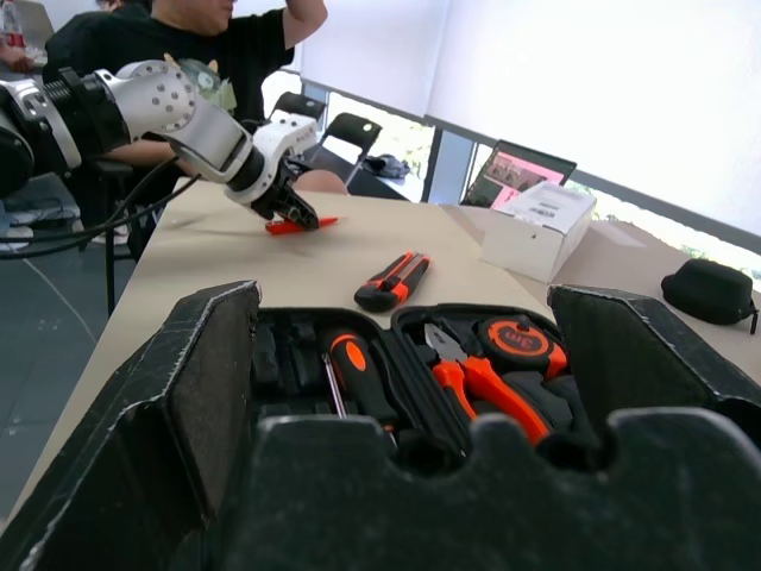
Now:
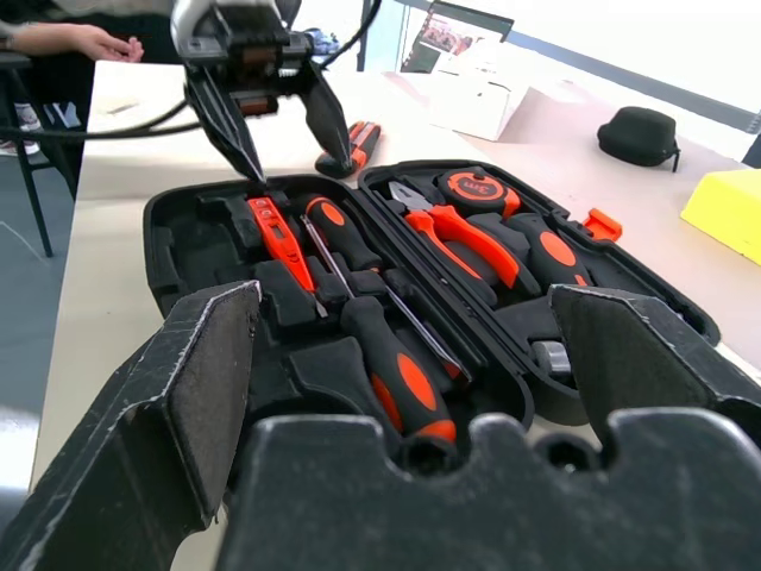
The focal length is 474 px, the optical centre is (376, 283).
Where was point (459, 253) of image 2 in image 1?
hidden
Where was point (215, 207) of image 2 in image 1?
hidden
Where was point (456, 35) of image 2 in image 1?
[518, 172]
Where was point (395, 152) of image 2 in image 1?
[439, 290]
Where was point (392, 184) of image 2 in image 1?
[428, 327]
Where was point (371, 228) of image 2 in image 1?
[394, 377]
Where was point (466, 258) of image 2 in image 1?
hidden
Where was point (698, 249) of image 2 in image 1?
out of view
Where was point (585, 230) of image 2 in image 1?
hidden
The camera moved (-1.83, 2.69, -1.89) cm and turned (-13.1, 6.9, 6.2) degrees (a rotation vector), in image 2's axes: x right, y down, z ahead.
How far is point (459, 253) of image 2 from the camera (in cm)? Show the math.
In image 1: hidden, so can't triangulate
Estimated depth ≈ 31.4 cm
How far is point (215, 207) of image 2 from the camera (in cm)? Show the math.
In image 1: hidden, so can't triangulate
Estimated depth ≈ 32.3 cm
